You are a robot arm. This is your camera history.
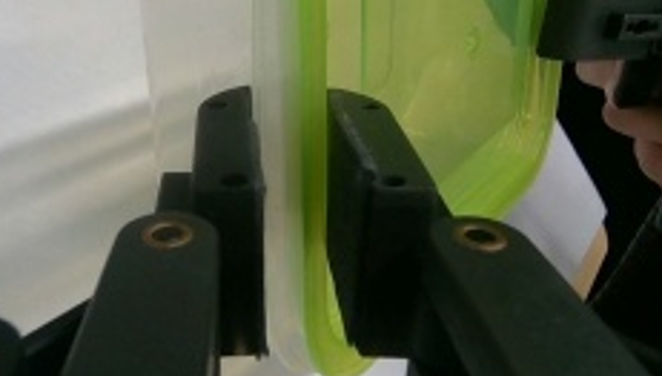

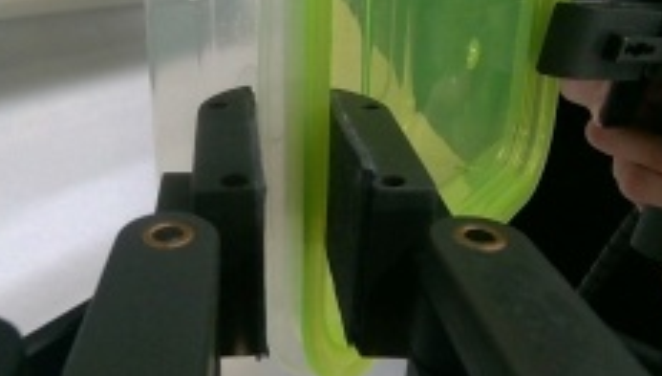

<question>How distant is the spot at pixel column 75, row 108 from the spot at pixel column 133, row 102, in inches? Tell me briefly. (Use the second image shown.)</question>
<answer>My estimate is 1.3 inches.</answer>
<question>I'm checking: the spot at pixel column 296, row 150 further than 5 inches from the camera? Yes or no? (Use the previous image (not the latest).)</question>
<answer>No</answer>
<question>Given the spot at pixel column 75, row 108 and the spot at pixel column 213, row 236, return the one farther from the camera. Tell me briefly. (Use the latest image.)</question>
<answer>The spot at pixel column 75, row 108.</answer>
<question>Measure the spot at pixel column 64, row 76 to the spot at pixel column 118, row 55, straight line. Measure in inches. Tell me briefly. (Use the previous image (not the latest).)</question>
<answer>Around 1.0 inches.</answer>
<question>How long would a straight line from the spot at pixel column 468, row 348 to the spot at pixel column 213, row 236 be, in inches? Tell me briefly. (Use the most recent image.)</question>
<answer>~1.2 inches</answer>
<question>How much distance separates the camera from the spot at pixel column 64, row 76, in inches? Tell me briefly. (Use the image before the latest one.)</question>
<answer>Approximately 7.3 inches.</answer>
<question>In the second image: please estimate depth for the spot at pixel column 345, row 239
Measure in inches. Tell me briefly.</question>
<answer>3.6 inches or so.</answer>
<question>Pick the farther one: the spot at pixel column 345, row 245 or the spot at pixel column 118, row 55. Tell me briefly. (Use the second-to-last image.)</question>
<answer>Farther: the spot at pixel column 118, row 55</answer>
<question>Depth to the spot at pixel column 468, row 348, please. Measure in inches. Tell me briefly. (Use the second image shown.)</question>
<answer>It's roughly 2.6 inches from the lens.</answer>
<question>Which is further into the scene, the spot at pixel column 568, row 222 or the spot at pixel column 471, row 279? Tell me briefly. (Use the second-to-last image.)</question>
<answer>The spot at pixel column 568, row 222, I'd say.</answer>
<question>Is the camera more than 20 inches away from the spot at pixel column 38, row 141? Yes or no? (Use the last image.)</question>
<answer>No</answer>
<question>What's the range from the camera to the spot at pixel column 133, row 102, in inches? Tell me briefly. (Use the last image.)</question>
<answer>Maybe 11.8 inches.</answer>
